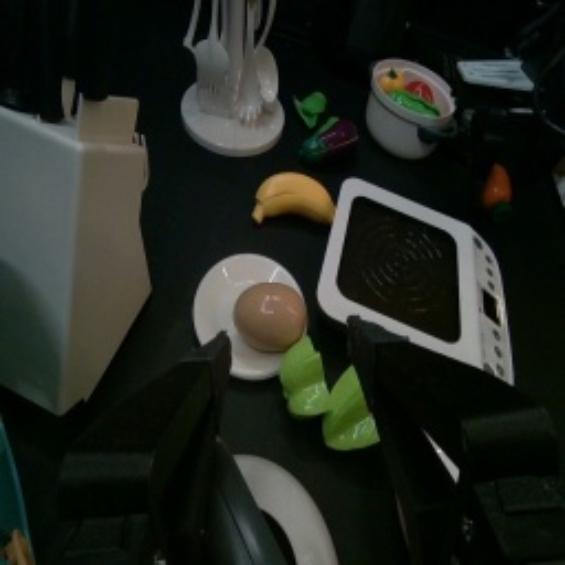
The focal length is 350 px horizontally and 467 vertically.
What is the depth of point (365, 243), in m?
0.295
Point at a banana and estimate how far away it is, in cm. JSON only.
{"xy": [294, 199], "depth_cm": 33.0}
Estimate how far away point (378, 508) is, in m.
0.226
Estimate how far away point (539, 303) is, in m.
0.329
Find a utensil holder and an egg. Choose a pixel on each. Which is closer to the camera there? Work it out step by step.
Utensil holder: pixel (230, 89), depth: about 37.5 cm
Egg: pixel (270, 316), depth: about 24.9 cm
Comparison: 24.9 < 37.5
Closer: egg
